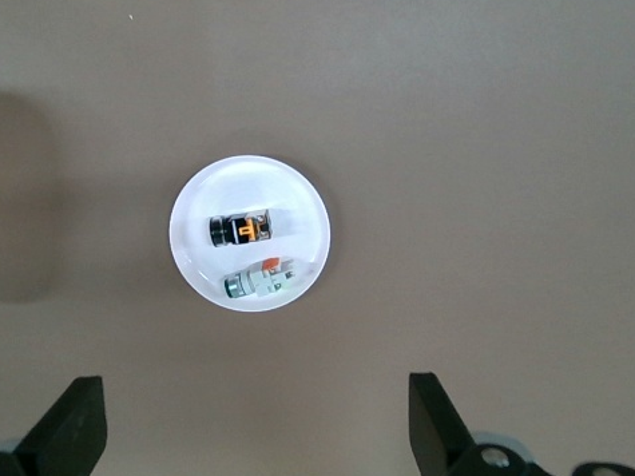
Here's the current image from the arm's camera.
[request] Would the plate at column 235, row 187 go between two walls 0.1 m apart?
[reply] No.
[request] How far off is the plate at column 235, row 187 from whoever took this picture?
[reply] 59.6 cm.
